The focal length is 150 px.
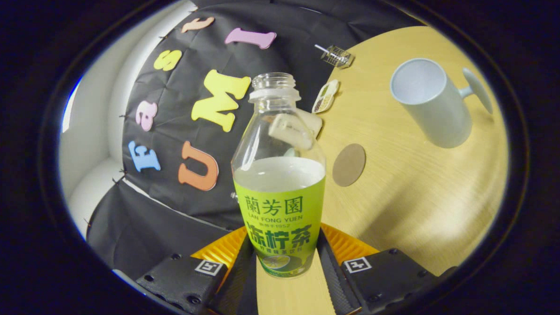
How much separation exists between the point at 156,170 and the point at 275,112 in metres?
1.20

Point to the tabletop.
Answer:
(417, 192)

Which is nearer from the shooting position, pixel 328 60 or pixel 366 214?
pixel 366 214

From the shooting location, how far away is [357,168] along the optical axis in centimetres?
26.4

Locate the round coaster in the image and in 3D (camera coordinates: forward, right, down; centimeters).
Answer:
(348, 164), at (30.1, 14.7, 1.6)

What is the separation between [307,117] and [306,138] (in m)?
0.41

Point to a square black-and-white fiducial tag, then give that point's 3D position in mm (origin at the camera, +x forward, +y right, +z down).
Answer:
(358,263), at (53, 42, 66)

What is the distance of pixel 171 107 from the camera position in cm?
69.6

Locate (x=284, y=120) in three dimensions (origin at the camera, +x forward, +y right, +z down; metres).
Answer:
(0.087, 0.003, -0.025)

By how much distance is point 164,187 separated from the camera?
87.9 cm

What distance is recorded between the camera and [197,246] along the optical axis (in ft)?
2.21

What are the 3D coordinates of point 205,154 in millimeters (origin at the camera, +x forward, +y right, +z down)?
(820, -437, -26)

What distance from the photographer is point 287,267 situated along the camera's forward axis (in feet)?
0.31

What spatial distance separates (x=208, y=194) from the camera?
90.2cm

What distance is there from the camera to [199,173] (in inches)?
33.74

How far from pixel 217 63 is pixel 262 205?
35.72 inches

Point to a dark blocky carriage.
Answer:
(179, 282)

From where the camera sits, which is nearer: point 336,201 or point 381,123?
point 381,123

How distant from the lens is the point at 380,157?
215 millimetres

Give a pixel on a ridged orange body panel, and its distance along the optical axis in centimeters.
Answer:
(225,246), 8.7 centimeters

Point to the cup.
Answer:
(429,100)

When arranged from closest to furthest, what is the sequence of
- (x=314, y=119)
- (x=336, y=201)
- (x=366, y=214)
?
(x=366, y=214), (x=336, y=201), (x=314, y=119)

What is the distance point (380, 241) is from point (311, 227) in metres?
0.14
